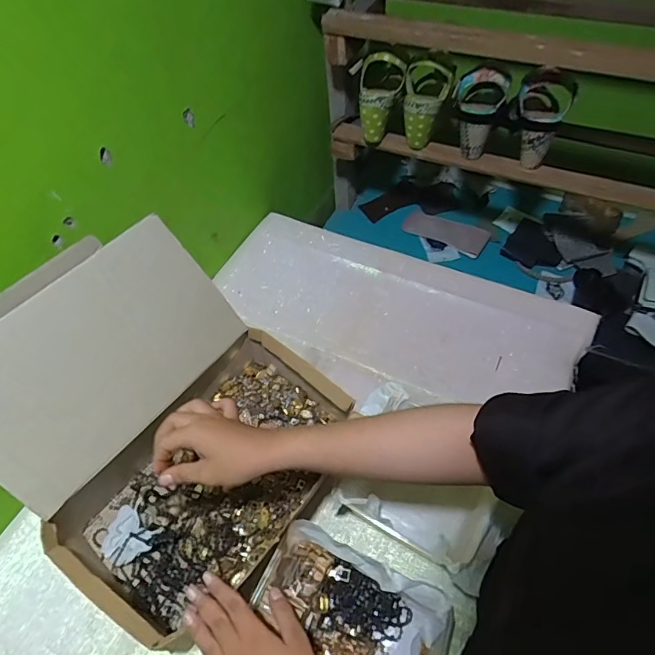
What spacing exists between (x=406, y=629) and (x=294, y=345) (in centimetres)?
41.3

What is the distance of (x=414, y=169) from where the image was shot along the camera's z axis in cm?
113.9

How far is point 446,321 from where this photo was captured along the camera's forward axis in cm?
74.7

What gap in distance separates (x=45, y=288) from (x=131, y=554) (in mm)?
324

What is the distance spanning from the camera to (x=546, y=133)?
0.690 metres

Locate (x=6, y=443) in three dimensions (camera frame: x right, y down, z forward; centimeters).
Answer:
(-33.0, 11.9, 47.5)

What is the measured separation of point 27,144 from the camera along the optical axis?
0.458 meters

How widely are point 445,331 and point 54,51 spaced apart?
1.987 ft

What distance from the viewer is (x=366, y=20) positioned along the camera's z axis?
697 mm

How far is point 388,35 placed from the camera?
70.5 centimetres

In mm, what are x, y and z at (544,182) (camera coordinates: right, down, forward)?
(358, -239, 763)

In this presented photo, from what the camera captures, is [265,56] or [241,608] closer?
[241,608]

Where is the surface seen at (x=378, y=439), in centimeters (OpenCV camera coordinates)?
(4.6, 10.1, 41.8)

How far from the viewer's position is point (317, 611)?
19.80 inches

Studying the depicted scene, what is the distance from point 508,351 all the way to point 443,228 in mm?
427

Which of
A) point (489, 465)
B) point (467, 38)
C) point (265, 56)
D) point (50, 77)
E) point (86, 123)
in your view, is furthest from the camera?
point (265, 56)

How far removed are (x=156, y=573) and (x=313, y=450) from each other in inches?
11.34

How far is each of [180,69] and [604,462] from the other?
65.9cm

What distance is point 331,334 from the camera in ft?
2.469

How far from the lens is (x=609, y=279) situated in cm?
89.7

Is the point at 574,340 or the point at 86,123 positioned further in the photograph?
the point at 574,340

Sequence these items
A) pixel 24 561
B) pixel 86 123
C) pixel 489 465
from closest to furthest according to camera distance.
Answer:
pixel 489 465 → pixel 86 123 → pixel 24 561

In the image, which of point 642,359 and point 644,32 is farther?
point 642,359
